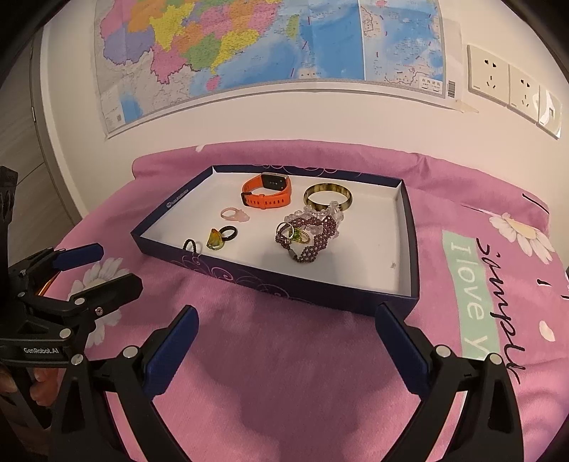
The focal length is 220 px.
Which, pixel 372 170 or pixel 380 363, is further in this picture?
pixel 372 170

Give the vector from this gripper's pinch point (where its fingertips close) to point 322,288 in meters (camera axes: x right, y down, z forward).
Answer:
(0.024, -0.007, 0.017)

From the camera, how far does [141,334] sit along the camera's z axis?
0.151 meters

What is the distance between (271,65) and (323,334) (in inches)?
15.46

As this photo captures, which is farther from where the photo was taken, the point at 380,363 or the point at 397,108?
the point at 397,108

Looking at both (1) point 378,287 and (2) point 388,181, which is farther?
(2) point 388,181

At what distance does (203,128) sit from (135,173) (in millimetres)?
273

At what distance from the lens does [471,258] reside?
17.2cm

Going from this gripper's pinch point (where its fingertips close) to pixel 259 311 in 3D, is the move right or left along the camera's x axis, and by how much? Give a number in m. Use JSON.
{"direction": "left", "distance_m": 0.022}

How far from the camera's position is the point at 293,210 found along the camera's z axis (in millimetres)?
260

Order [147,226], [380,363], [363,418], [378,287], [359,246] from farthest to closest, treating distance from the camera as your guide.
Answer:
[147,226] > [359,246] > [378,287] > [380,363] > [363,418]

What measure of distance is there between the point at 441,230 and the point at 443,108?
0.212 m

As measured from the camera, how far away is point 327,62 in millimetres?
247

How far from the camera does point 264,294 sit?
179 mm

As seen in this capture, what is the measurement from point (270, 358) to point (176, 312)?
0.094 meters

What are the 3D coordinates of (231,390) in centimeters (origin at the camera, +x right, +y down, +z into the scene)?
(-3.6, 9.8, 11.9)

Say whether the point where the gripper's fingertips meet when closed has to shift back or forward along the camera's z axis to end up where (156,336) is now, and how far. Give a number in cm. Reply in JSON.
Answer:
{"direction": "back", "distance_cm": 5.4}

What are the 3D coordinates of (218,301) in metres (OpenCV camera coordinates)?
(-0.057, 0.048, 0.176)

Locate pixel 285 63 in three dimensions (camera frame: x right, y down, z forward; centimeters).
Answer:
(0.0, -29.9, 26.6)

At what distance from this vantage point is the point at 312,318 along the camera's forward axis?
0.158m

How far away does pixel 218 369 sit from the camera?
0.431ft

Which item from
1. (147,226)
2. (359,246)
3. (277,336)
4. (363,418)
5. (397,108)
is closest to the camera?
(363,418)

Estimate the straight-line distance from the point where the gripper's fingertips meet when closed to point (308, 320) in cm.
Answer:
3.8

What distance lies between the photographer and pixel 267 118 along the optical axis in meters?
0.346

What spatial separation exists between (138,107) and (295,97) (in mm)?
434

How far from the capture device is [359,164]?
1.066 feet

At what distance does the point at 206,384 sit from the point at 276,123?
1.285 ft
